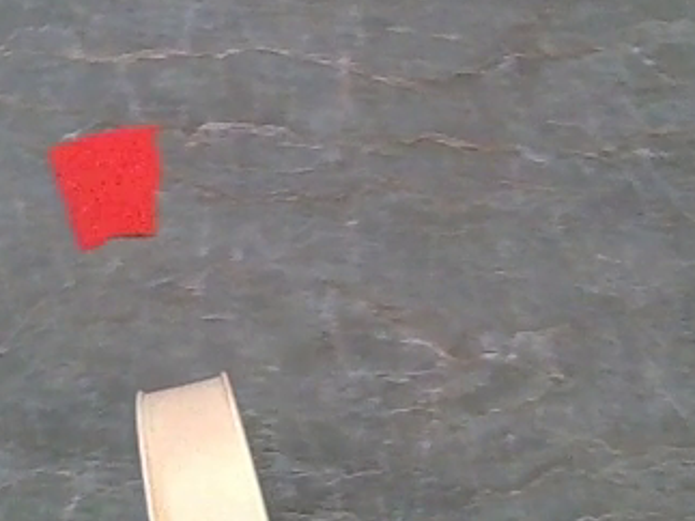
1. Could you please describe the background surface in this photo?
It is a grey, stone-like surface with thin pale and brownish veins running across it.
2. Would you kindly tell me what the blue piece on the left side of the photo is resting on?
The piece on the left is actually red rather than blue, and it's resting on a grey, stone-like surface.
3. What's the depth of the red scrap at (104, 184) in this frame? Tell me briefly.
Looks like 0.314 m.
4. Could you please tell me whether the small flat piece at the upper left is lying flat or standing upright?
Lying flat
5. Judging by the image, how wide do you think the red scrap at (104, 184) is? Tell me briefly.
0.036 m or so.
